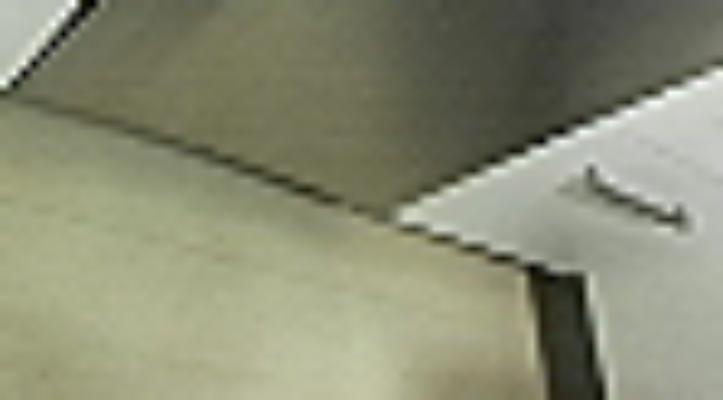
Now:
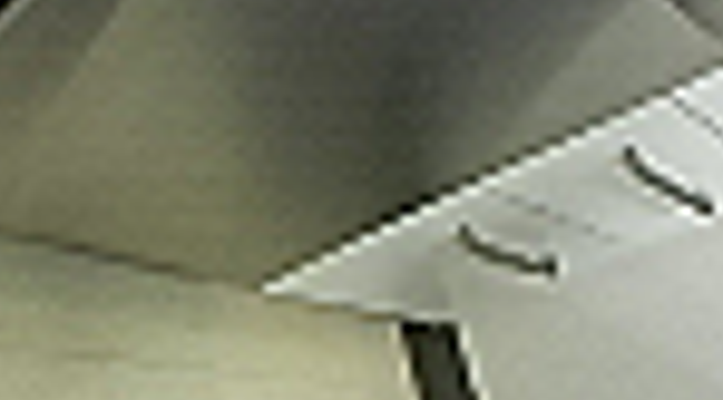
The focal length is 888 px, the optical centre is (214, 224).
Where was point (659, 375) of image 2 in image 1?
out of view
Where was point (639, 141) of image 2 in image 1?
out of view
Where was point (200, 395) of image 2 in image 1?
[323, 305]
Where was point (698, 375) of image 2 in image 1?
out of view
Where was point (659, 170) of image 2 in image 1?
out of view
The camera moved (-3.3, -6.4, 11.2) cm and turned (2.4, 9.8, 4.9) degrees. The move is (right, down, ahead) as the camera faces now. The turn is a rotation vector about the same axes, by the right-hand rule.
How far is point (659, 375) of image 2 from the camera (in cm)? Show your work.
In image 1: out of view, so can't triangulate
Estimated depth ≈ 128.4 cm
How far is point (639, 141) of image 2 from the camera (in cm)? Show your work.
In image 1: out of view, so can't triangulate
Estimated depth ≈ 99.2 cm
